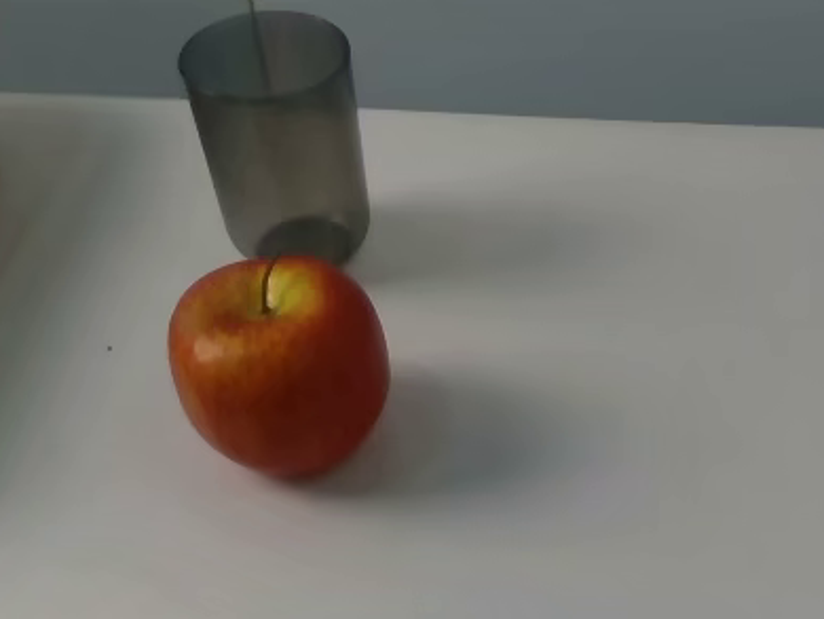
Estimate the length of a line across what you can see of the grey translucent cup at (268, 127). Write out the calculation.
True size ≈ 6.5 cm
Edges: (199, 136), (359, 116)
Apparent size = sqrt((359 - 199)^2 + (136 - 116)^2) = 161 px
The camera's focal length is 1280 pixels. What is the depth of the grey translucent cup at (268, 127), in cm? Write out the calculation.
Depth = focal length * true size / apparent size = 1280 * 6.5 / 161 = 51.7 cm
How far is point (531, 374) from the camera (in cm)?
53.3
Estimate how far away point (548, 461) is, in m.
0.502
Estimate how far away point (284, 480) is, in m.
0.491
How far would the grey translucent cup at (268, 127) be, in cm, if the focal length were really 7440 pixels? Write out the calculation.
Depth = focal length * true size / apparent size = 7440 * 6.5 / 161 = 300.4 cm
